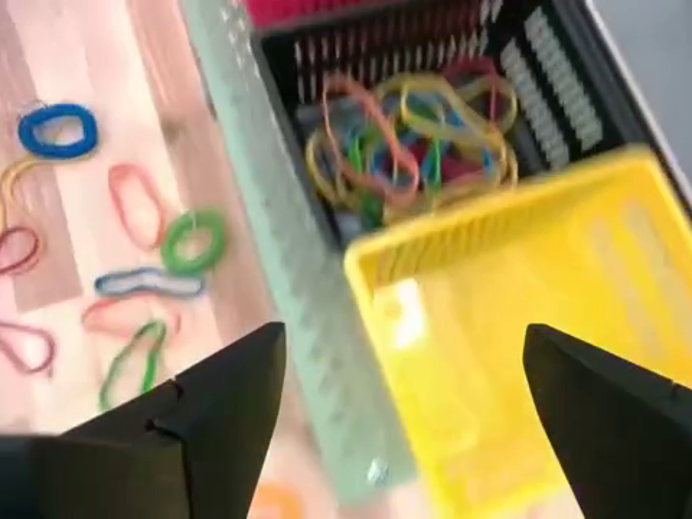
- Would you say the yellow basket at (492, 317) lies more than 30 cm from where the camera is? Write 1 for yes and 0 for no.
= 0
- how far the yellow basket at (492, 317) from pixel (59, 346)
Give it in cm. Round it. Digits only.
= 31
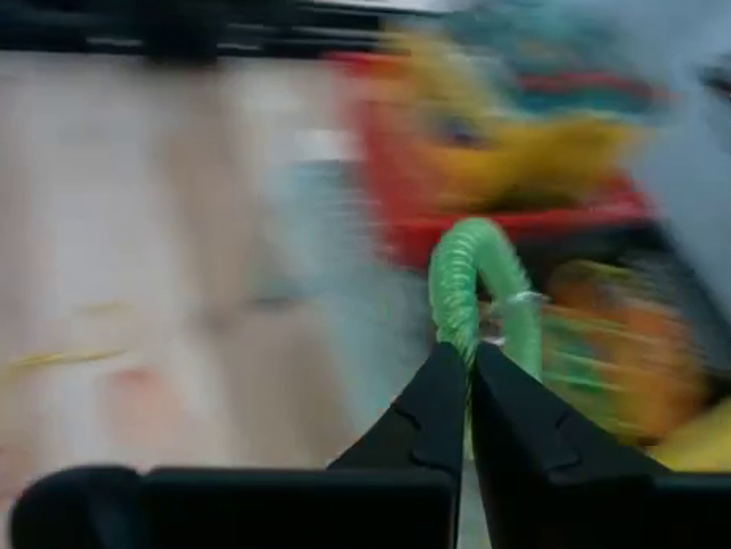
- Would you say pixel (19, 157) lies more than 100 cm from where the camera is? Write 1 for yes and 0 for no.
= 0
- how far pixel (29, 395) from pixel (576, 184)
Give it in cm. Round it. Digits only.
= 34
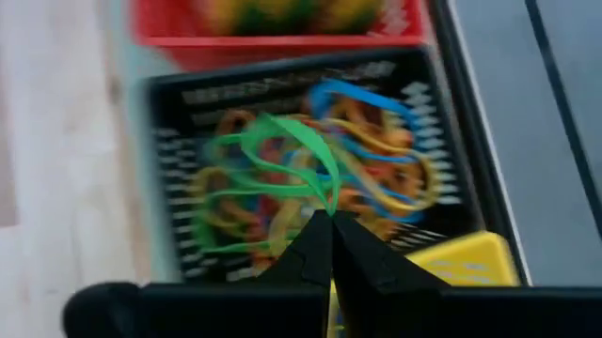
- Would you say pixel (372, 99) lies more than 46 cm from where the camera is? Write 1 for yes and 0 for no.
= 0
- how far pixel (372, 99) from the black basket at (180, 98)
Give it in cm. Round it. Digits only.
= 11
